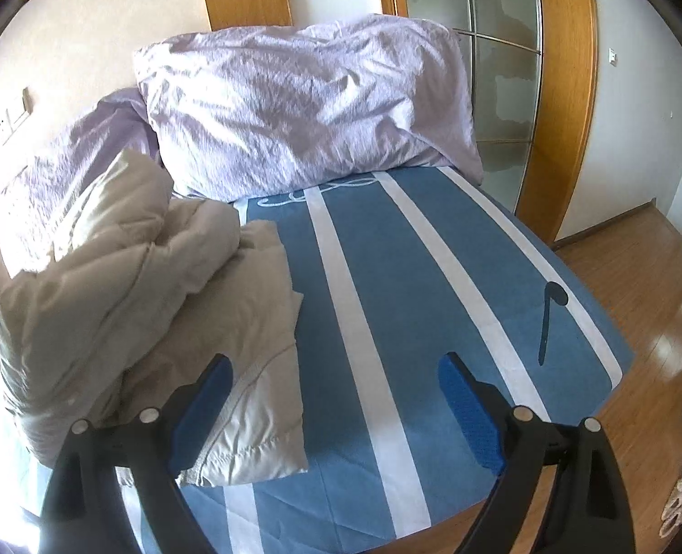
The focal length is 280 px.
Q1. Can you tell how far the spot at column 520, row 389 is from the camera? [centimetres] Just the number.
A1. 19.1

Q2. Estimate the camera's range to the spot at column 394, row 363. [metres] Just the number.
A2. 0.230

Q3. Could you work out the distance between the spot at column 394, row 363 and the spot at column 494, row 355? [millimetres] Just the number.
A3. 94

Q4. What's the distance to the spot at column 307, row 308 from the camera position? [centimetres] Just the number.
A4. 28.4

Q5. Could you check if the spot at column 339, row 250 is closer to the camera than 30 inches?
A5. Yep.

